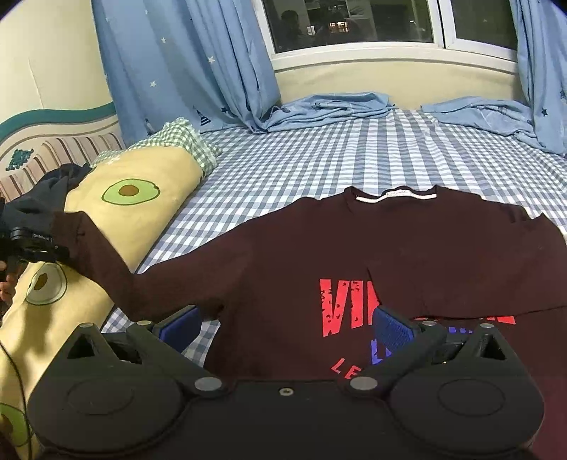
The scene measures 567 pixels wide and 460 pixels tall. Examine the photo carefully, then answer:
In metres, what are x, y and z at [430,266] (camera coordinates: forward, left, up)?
(0.358, -0.214, -0.034)

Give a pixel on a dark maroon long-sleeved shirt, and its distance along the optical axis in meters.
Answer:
[408, 248], 0.394 meters

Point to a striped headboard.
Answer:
[53, 152]

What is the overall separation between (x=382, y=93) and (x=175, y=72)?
965mm

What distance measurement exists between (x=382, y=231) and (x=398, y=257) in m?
0.064

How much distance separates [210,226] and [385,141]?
0.566m

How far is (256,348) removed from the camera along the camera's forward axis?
31.8cm

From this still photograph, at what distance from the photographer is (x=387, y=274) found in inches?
14.47

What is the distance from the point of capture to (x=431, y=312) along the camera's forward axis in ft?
0.994

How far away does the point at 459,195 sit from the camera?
0.457m

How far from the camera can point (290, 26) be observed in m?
0.933

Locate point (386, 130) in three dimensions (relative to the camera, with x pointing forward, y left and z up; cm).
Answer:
(79.9, -33.5, 38.8)

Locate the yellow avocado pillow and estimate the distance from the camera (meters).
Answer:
[142, 191], 0.553 meters

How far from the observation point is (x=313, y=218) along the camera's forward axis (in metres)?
0.489

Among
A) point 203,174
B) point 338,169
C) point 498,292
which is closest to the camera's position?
point 498,292

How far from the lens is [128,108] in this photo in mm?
1141

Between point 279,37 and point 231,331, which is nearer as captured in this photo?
point 231,331

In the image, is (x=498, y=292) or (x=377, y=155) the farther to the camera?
(x=377, y=155)

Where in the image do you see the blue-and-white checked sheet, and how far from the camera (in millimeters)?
[319,159], 702 millimeters

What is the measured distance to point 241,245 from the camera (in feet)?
1.533

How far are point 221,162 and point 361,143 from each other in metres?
0.469
